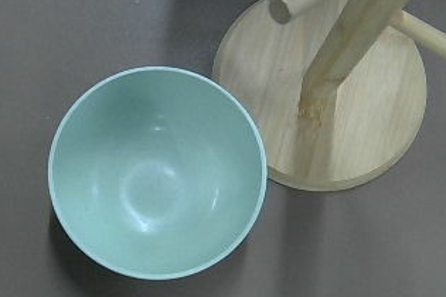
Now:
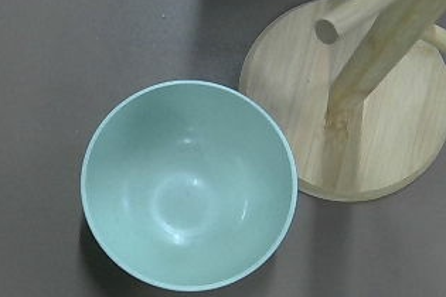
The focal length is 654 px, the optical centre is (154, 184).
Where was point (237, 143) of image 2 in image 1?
[208, 131]
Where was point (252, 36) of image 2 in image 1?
[226, 23]
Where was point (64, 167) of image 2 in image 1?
[34, 154]
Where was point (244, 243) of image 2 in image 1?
[213, 232]
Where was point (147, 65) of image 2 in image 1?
[120, 52]
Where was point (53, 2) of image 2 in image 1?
out of view
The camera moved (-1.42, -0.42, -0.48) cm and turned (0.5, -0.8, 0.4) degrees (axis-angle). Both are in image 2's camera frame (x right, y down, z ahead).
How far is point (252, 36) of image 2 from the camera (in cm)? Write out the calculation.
In image 1: (226, 23)
Lens distortion: small
Without the rotation = (226, 23) rotated by (-0.5, 0.8, -0.4) degrees = (234, 28)
Disparity in x = 234 - 252 = -18 px
Pixels from centre = 234 - 154 = 80 px
Depth = (focal length * move right - pixels from centre * move ahead) / disparity = (654 * (-1.42) - 80 * (-0.48)) / (-18) = (-928.68 - (-38.4)) / (-18) = -890.28 / (-18) = 49.5 cm
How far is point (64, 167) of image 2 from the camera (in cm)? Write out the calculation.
In image 1: (34, 154)
Lens distortion: small
Without the rotation = (34, 154) rotated by (-0.5, 0.8, -0.4) degrees = (43, 161)
Disparity in x = 43 - 64 = -21 px
Pixels from centre = 43 - 154 = -111 px
Depth = (focal length * move right - pixels from centre * move ahead) / disparity = (654 * (-1.42) - (-111) * (-0.48)) / (-21) = (-928.68 - 53.28) / (-21) = -981.96 / (-21) = 46.8 cm
